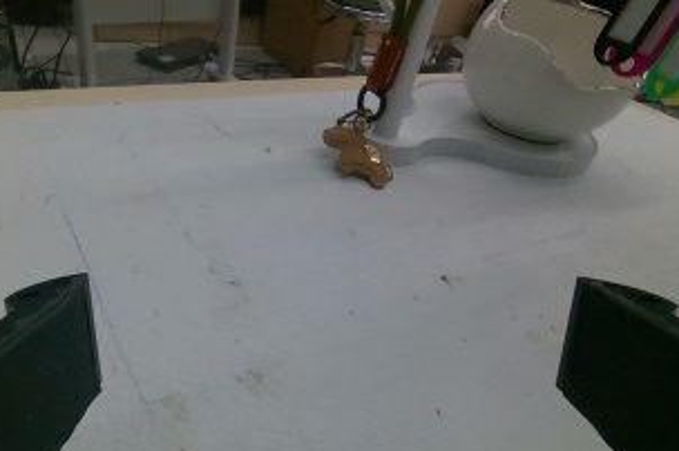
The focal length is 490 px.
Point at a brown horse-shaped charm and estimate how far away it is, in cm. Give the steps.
Position in the image: (360, 155)
Edges: (328, 129), (383, 184)
Size in the image = sqrt((383 - 328)**2 + (184 - 129)**2) = 78 px
True size ~ 5.5 cm
Depth = focal length * true size / size in the image = 490 * 5.5 / 78 = 34.6 cm
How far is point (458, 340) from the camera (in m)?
0.229
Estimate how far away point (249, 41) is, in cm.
262.2
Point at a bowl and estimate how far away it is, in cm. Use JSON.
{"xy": [546, 94], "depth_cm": 35.6}
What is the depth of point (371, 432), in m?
0.184
